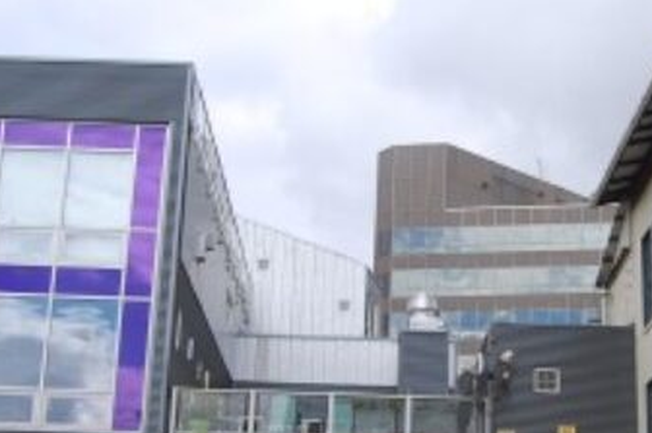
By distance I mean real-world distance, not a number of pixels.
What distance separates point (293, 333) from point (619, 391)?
76.5ft

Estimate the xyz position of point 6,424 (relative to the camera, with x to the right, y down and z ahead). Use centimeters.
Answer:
(-593, 388, 2557)

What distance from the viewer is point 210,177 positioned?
31.8 m

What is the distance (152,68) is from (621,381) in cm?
1118

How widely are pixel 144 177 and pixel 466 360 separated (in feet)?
30.3

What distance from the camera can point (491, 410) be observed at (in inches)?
991

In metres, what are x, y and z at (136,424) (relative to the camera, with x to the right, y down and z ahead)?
(-3.54, 3.90, 25.52)

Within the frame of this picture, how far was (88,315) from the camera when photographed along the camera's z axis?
26.3 meters

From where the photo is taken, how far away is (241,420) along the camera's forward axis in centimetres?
2614

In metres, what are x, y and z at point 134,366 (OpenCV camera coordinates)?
(-3.61, 2.84, 25.88)

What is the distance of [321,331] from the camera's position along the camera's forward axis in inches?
1904

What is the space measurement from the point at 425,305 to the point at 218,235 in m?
6.03

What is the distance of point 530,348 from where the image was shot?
25.6m

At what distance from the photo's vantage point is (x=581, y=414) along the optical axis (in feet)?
81.8

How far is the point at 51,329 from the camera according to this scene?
26145mm

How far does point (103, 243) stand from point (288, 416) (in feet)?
16.1

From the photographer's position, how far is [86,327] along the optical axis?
85.9 feet
